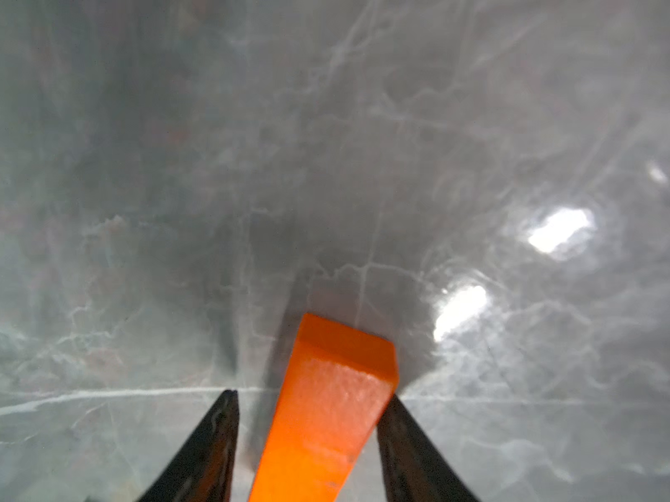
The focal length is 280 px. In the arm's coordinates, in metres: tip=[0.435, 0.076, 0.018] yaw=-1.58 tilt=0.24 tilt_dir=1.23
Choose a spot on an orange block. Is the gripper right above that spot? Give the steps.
Orange block: pixel (323, 413)
Spot straight below the gripper: (296, 407)
Gap right in the image ≈ 0.010 m
Gap up in the image ≈ 0.010 m, after correcting for the viewing angle (in raw pixels, the point is below the landing spot)
Image right, in the arm's axes = (cos(yaw), sin(yaw)) = (cos(-1.58), sin(-1.58)) = (-0.009, -1.000)
Image up, in the arm's axes = (-sin(yaw), cos(yaw)) = (1.000, -0.009)
Move = gap right × image right + gap up × image up = 0.010 × (-0.009, -1.000) + 0.010 × (1.000, -0.009) = (0.010, -0.010) m
New position = tip + move = (0.435, 0.076) + (0.010, -0.010) = (0.445, 0.066) m
Distance to move = √(0.010² + (-0.010)²) = 0.014 m
Lined up (within 0.02 m)? 0.014 < 0.02, so yes
